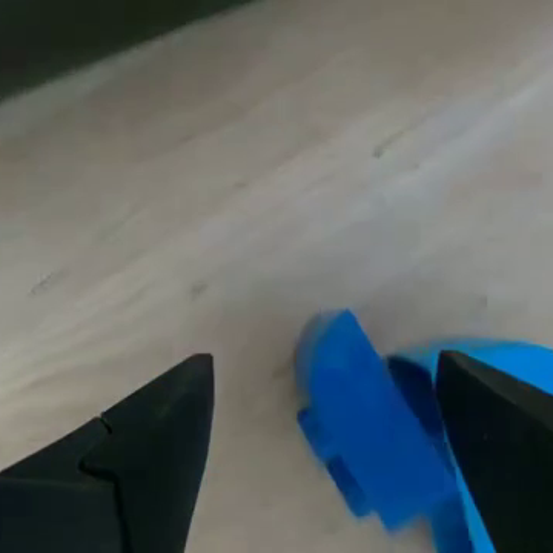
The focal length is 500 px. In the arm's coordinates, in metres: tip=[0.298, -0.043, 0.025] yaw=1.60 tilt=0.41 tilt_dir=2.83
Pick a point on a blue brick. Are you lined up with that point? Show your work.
Blue brick: at (372, 430)
Spot straight below the gripper: (296, 354)
Gap right in the picture ≈ 0.015 m
Gap up in the picture ≈ -0.017 m
Picture right, in the arm's axes = (cos(yaw), sin(yaw)) = (cos(1.60), sin(1.60)) = (-0.029, 1.000)
Picture up, in the arm's axes = (-sin(yaw), cos(yaw)) = (-1.000, -0.029)
Move = gap right × picture right + gap up × picture up = 0.015 × (-0.029, 1.000) + (-0.017) × (-1.000, -0.029) = (0.017, 0.015) m
New position = tip + move = (0.298, -0.043) + (0.017, 0.015) = (0.315, -0.028) m
Distance to move = √(0.017² + 0.015²) = 0.023 m
Lined up (within 0.02 m)? 0.023 ≥ 0.02, so no
